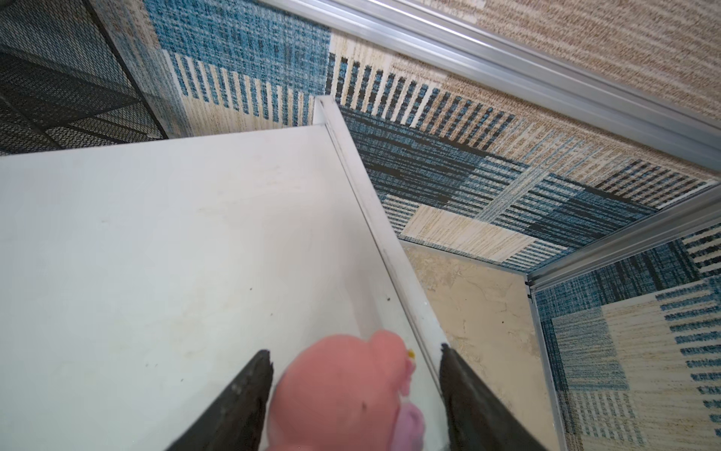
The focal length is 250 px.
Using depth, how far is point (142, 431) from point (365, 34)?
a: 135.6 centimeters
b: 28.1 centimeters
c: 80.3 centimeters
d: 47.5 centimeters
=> b: 28.1 centimeters
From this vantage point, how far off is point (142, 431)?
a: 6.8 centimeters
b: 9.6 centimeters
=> b: 9.6 centimeters
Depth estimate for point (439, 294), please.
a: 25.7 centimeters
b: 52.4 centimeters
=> b: 52.4 centimeters
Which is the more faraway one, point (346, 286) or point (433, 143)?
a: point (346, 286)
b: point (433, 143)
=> b: point (433, 143)
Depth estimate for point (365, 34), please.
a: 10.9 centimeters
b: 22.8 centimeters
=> b: 22.8 centimeters
